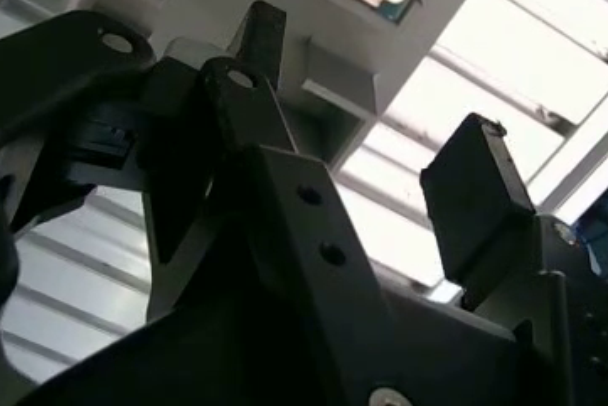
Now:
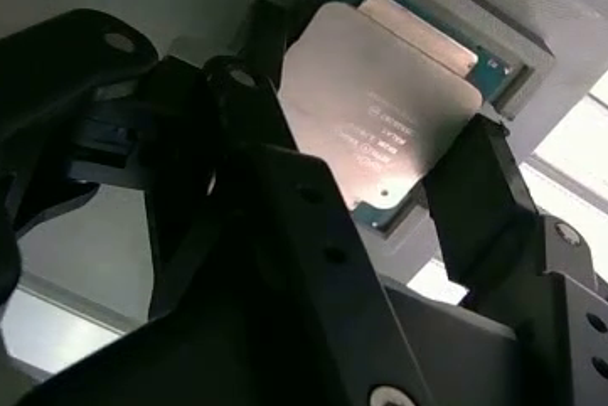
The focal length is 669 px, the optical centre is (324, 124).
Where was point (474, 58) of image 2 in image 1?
out of view
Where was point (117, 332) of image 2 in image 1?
hidden
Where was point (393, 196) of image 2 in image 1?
out of view
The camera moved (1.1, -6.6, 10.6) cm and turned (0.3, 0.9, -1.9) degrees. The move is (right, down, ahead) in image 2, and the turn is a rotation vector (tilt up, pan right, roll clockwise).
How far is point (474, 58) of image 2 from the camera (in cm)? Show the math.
Same point in image 1: out of view, so can't triangulate
Depth ~ 14.3 cm
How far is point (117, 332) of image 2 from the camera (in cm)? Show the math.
Same point in image 1: hidden, so can't triangulate
Depth ~ 21.0 cm
